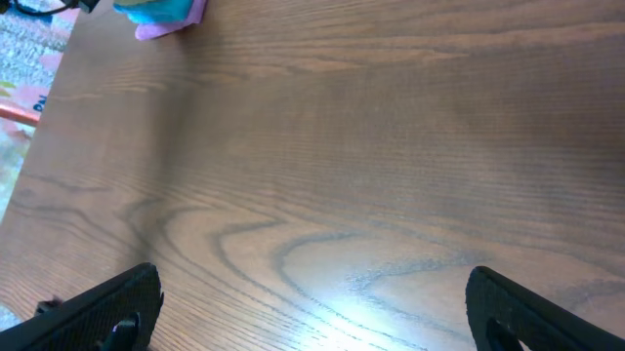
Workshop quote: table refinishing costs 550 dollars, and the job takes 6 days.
What depth would a depth sensor at the camera report for point 107,129?
In this image, the depth of point 107,129 is roughly 59.3 cm.
distance from point 65,179 to point 59,146?
The estimated distance from point 59,146 to point 65,179 is 10.9 cm.
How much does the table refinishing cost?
The table refinishing costs 550 dollars.
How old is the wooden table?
Can't tell from the photo.
What's the distance to the red-orange strip at 15,115 from the camera position?
The z-distance from the camera to the red-orange strip at 15,115 is 93.7 cm.
how far point 522,185 from point 498,245
distance from point 522,185 to point 498,245 is roughly 5.0 cm
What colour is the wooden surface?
The wooden surface is brown.
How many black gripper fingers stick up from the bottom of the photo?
Two.
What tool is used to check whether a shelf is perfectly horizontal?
A spirit level.
